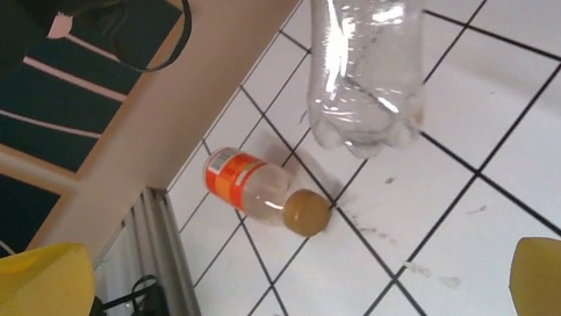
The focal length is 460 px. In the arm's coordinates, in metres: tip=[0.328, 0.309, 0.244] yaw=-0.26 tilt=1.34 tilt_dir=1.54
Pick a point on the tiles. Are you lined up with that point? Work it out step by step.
Tiles: pixel (524, 103)
Where the gripper would land if it went straight down: below the image
Gap right in the image ≈ 0.013 m
Gap up in the image ≈ 0.188 m
Image right, in the arm's axes = (cos(yaw), sin(yaw)) = (cos(-0.26), sin(-0.26)) = (0.966, -0.257)
Image up, in the arm's axes = (-sin(yaw), cos(yaw)) = (0.257, 0.966)
Move = gap right * image right + gap up * image up = 0.013 * (0.966, -0.257) + 0.188 * (0.257, 0.966) = (0.061, 0.178) m
New position = tip + move = (0.328, 0.309) + (0.061, 0.178) = (0.389, 0.487) m
Distance to move = sqrt(0.061^2 + 0.178^2) = 0.188 m
Lined up (within 0.02 m)? 0.188 >= 0.02, so no
